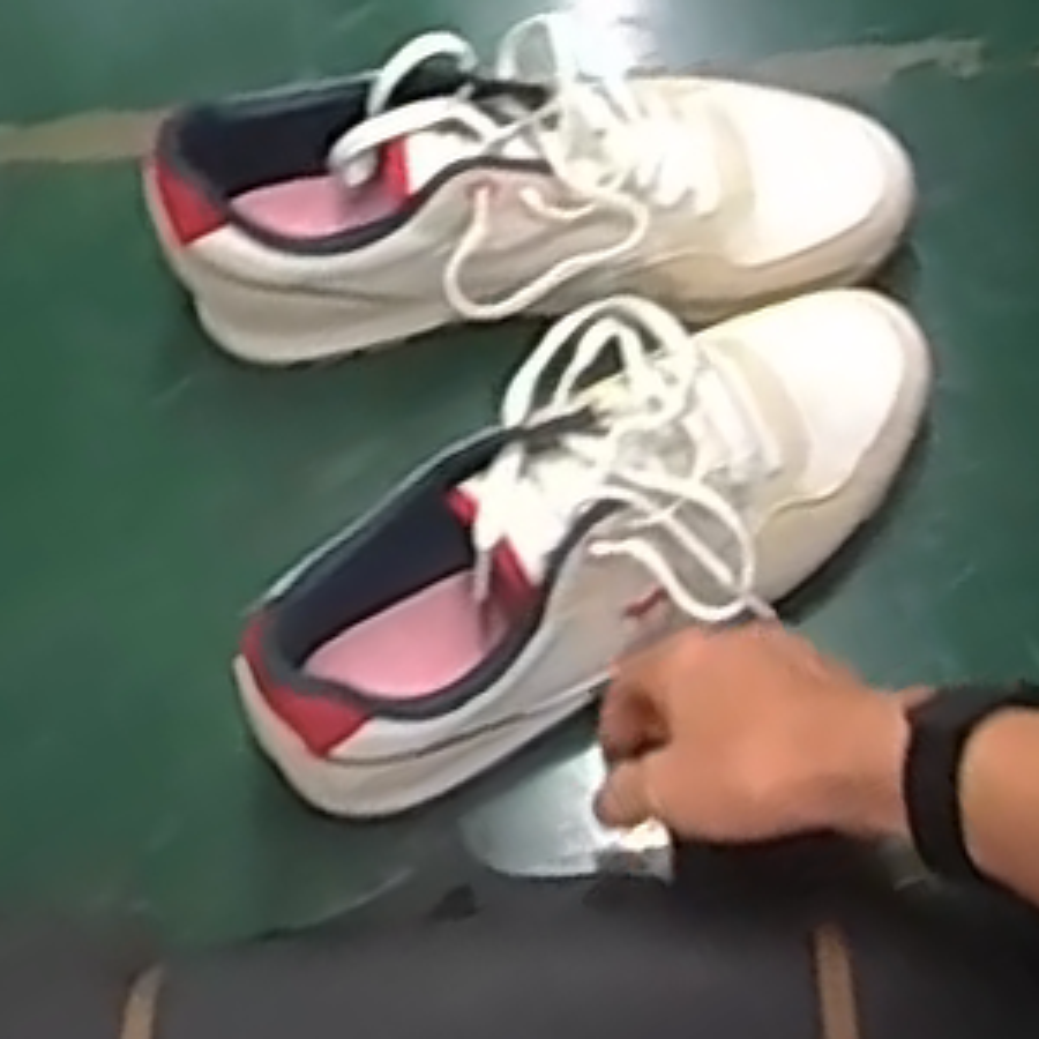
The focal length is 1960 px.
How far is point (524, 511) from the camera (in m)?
0.687
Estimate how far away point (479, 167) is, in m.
0.731
